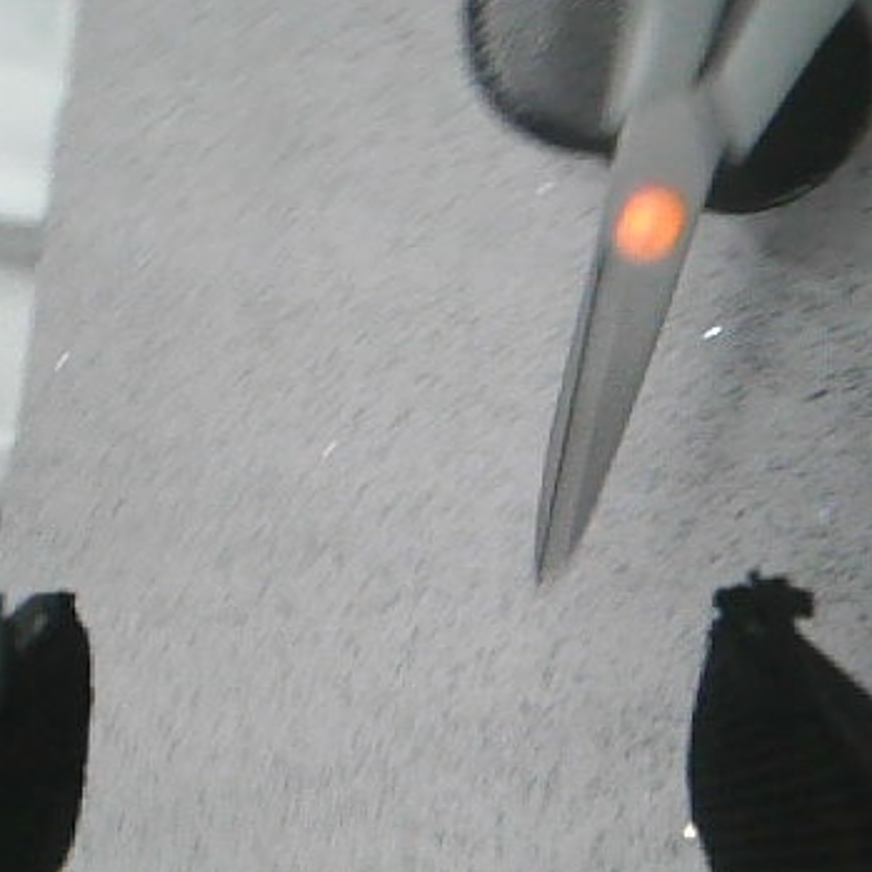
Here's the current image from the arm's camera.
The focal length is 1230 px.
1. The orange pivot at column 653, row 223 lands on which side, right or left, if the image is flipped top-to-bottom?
right
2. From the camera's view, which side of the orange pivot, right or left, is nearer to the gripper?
left
